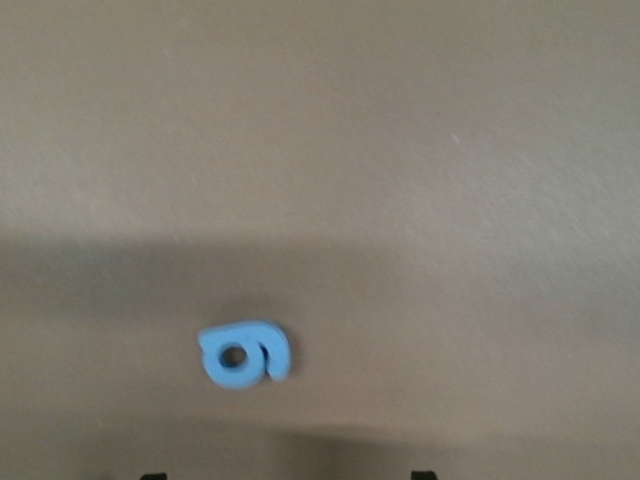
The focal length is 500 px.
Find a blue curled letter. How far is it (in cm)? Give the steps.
Position in the image: (263, 341)
Endpoints: (204, 362), (288, 346)
Span in the image = √((288 − 204)² + (362 − 346)²) = 86 px
Physical span ≈ 3.3 cm
Distance = focal length × physical span / span in the image = 500 × 3.3 / 86 = 19.2 cm
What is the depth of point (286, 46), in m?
0.18
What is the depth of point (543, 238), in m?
0.18
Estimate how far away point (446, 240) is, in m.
0.18
